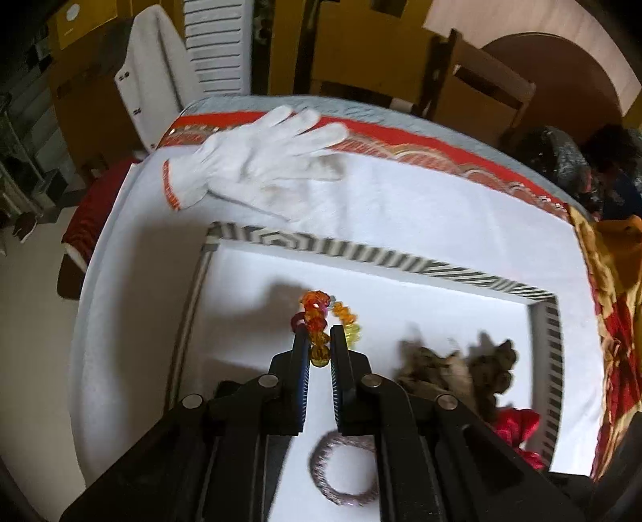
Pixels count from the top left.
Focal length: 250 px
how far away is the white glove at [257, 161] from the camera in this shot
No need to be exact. about 205 millimetres
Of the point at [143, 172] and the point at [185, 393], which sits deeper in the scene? the point at [143, 172]
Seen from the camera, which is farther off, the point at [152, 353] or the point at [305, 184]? the point at [305, 184]
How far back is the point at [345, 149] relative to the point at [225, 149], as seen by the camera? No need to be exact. about 41 millimetres
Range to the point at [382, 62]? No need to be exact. about 500 millimetres
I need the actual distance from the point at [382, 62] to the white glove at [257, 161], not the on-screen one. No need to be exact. about 617 millimetres
